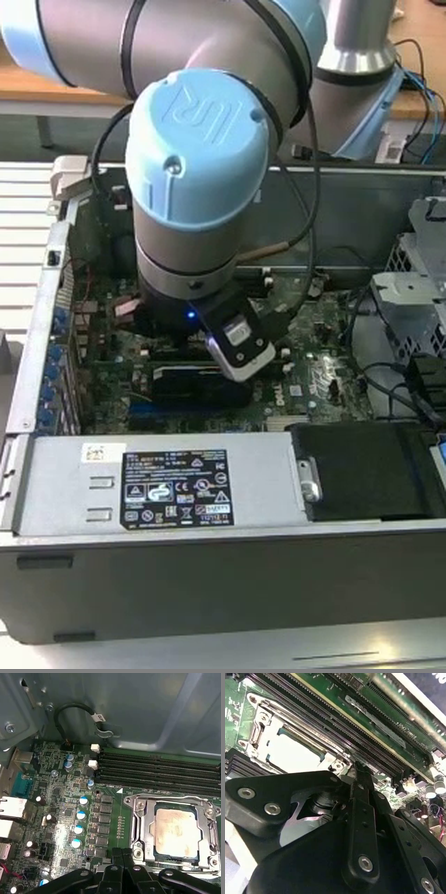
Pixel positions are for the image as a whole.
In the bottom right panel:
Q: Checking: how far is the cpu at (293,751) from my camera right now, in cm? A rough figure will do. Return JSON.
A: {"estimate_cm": 16}
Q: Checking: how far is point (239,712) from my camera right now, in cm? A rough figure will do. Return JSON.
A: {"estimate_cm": 15}
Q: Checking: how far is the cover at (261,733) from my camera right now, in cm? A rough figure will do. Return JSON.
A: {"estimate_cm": 16}
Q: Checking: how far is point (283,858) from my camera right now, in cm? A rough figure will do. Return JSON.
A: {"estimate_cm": 6}
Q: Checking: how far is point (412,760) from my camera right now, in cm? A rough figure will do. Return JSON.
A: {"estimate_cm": 11}
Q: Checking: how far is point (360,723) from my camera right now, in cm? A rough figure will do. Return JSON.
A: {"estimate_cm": 9}
